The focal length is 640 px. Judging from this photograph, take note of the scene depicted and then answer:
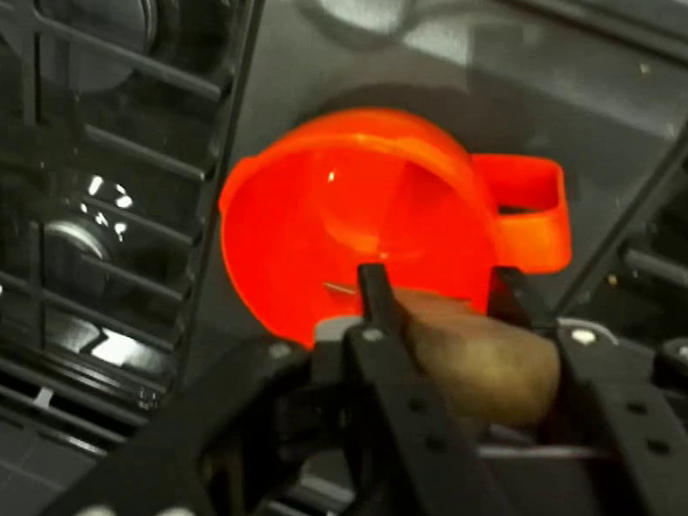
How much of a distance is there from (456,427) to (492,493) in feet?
0.053

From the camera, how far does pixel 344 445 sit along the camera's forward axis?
124 millimetres

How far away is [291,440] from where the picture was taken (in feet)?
0.392

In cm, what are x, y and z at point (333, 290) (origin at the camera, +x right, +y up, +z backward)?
(-0.6, -1.7, -34.8)

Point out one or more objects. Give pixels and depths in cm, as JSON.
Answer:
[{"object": "wooden-handled utensil", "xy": [490, 362], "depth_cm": 13.1}]

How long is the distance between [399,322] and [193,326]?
38.2 centimetres

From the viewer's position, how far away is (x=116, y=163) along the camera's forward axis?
16.65 inches

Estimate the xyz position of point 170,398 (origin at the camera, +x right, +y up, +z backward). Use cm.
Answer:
(-15.4, -12.4, -56.2)

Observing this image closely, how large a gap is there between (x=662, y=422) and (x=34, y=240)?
1.586 feet

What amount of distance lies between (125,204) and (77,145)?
0.050m

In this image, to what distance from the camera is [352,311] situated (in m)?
0.350

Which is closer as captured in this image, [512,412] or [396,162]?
[512,412]

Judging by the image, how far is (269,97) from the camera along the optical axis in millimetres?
360

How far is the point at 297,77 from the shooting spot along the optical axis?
349 mm

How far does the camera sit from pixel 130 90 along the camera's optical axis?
0.385 meters

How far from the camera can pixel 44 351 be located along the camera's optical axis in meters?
0.579

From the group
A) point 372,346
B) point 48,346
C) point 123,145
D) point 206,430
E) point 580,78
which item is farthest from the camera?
point 48,346

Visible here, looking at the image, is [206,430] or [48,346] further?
[48,346]
